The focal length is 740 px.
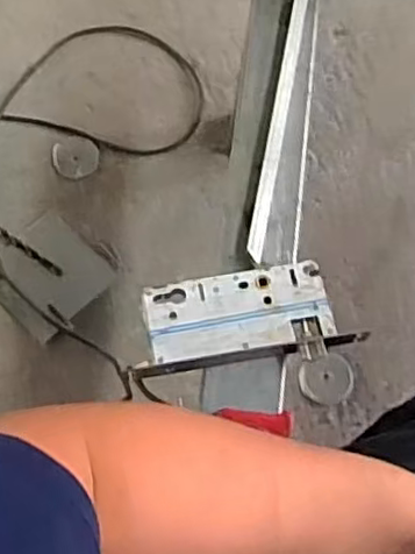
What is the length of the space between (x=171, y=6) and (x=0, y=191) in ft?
1.47

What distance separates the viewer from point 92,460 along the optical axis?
1.175 ft

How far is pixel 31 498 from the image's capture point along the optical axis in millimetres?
289

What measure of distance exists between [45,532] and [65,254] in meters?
0.86

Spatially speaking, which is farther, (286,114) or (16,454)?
(286,114)

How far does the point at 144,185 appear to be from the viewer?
1.17 meters

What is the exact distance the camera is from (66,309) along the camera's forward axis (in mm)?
1068

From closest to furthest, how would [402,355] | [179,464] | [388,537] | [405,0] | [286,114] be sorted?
[179,464] < [388,537] < [286,114] < [402,355] < [405,0]

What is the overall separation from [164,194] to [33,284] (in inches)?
9.80

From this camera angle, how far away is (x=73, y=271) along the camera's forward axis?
1.10 meters

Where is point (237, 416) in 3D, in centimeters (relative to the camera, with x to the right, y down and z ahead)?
(2.7, 12.9, 69.6)

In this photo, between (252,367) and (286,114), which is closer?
(252,367)

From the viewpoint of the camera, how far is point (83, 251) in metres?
1.11

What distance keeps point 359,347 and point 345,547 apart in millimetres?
700

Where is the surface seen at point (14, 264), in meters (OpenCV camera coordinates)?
(-0.286, -0.018, 1.087)

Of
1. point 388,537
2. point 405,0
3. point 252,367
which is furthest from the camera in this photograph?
point 405,0

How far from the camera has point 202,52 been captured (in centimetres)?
125.8

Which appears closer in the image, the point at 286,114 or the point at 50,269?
the point at 286,114

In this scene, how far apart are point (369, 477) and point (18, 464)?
0.667 feet

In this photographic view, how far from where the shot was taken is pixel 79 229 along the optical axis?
3.704 feet

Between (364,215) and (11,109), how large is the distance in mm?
587

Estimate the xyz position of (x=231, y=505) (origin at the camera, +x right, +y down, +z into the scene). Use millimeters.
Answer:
(12, 117, 384)

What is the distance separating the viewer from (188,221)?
1.14 m
